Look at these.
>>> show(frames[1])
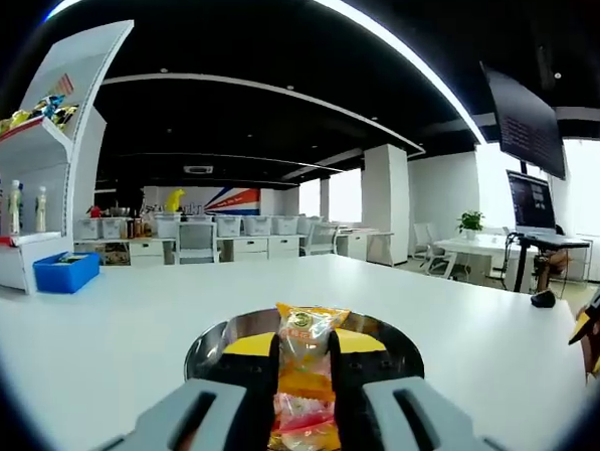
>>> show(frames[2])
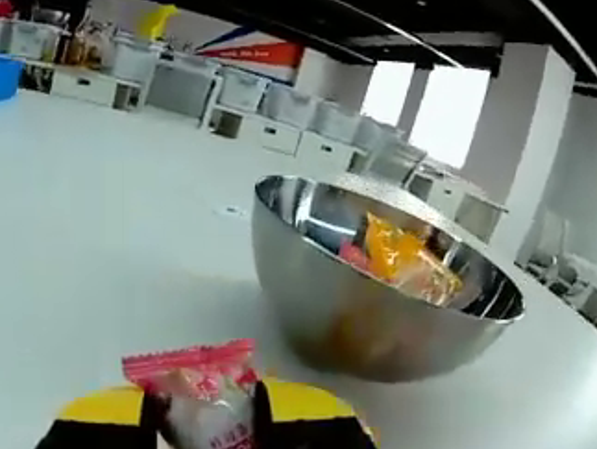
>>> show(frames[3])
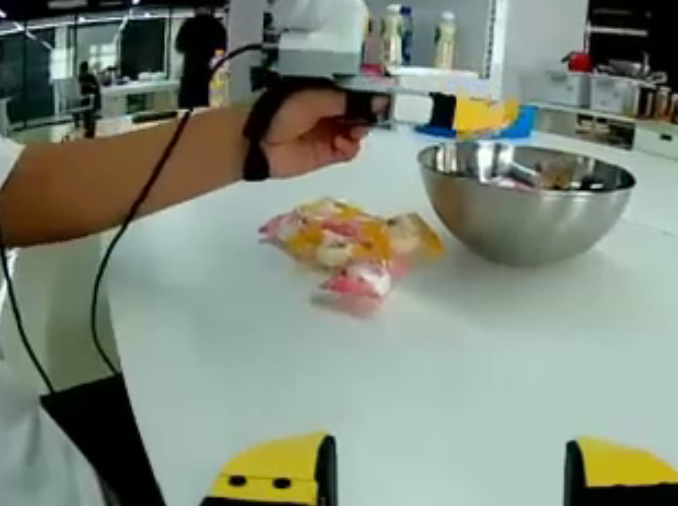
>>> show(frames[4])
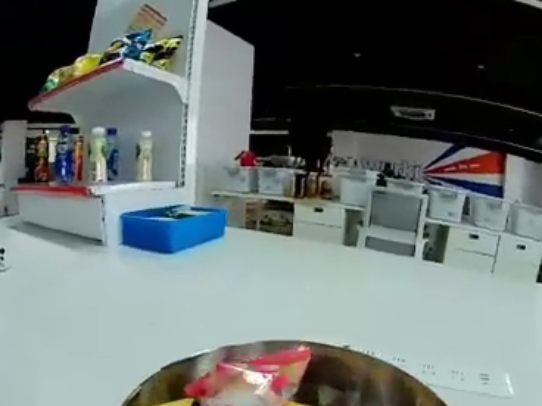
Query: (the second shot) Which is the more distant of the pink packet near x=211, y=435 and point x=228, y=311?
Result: point x=228, y=311
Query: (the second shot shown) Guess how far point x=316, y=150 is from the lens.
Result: about 251.7 centimetres
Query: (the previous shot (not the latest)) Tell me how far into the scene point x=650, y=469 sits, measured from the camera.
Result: about 7.2 centimetres
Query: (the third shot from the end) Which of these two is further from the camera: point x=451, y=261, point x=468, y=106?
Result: point x=468, y=106
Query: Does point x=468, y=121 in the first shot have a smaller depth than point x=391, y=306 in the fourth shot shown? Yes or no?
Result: no
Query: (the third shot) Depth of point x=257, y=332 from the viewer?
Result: about 31.2 centimetres
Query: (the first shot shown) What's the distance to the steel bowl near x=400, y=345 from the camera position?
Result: about 15.9 centimetres
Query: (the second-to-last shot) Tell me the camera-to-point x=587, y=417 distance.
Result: about 21.2 centimetres
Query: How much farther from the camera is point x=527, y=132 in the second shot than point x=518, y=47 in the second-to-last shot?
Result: 80.3 centimetres
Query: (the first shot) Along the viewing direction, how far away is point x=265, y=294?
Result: about 53.8 centimetres
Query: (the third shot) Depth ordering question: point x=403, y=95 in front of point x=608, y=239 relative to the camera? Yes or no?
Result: yes
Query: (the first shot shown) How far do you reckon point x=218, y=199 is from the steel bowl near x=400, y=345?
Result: about 612.4 centimetres
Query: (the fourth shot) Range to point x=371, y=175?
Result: about 213.8 centimetres
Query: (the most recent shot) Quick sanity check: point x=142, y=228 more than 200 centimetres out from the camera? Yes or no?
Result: no
